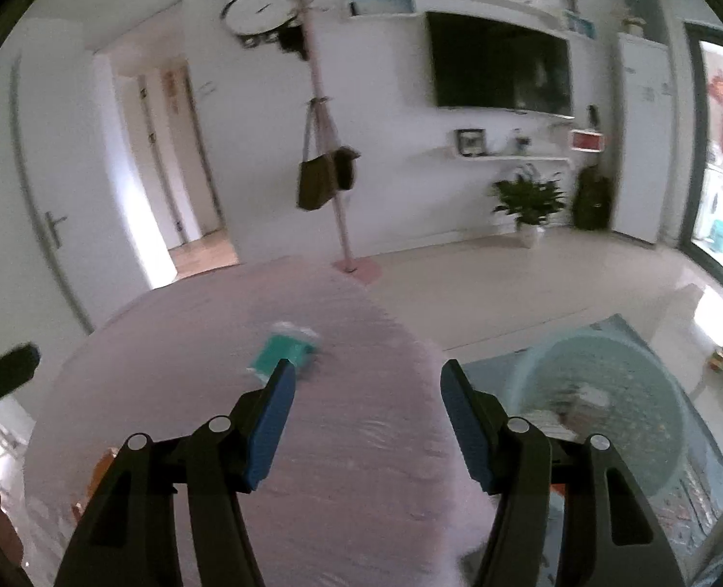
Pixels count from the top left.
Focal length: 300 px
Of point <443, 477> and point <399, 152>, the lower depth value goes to point <443, 477>.
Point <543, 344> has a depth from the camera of thirty-three centimetres.
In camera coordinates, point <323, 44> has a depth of one hundred seventeen centimetres.
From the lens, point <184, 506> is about fifteen centimetres away.
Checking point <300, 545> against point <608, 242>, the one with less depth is point <300, 545>.
